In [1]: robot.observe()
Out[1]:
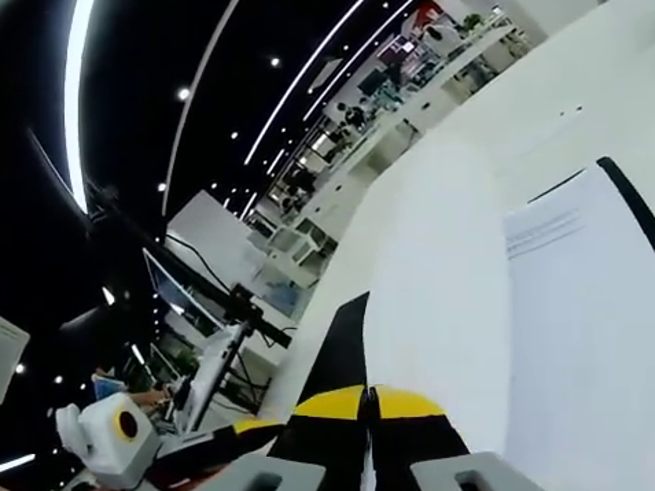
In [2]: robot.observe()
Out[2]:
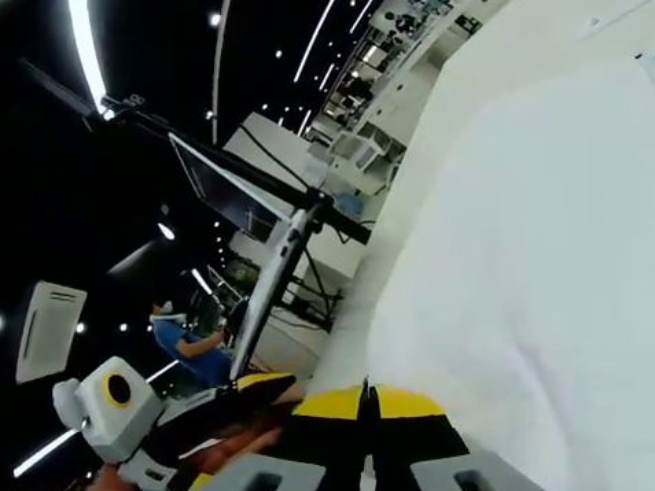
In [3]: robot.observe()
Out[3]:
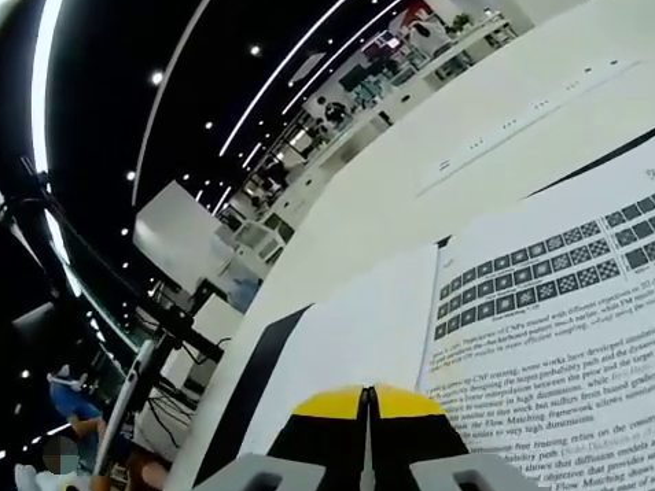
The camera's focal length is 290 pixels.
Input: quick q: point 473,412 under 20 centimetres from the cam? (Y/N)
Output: Y
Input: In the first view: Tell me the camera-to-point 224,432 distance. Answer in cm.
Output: 21.9 centimetres
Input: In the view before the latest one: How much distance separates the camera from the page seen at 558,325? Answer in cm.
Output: 10.9 centimetres
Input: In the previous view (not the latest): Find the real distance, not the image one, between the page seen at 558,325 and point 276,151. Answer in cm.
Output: 465.8 centimetres
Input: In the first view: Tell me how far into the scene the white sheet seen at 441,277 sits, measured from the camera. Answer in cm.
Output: 31.4 centimetres
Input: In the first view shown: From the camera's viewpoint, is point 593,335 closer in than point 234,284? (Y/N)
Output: Y
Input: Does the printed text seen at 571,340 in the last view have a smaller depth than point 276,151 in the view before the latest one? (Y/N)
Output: Y
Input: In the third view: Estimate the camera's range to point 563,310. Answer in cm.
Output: 9.0 centimetres
